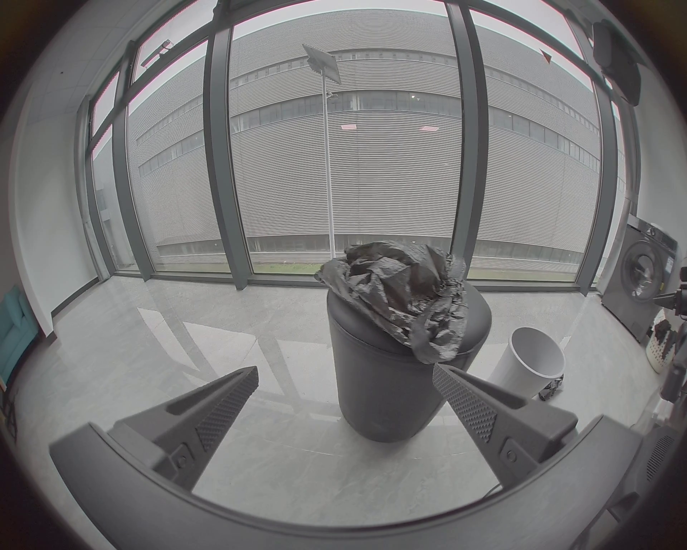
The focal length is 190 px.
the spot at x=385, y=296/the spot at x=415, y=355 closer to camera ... the spot at x=415, y=355
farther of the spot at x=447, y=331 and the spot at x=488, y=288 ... the spot at x=488, y=288
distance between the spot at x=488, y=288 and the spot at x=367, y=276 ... 78.3cm
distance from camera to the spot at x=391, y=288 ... 15.9cm
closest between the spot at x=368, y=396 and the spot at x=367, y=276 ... the spot at x=367, y=276
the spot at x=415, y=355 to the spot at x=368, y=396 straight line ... 11.3cm
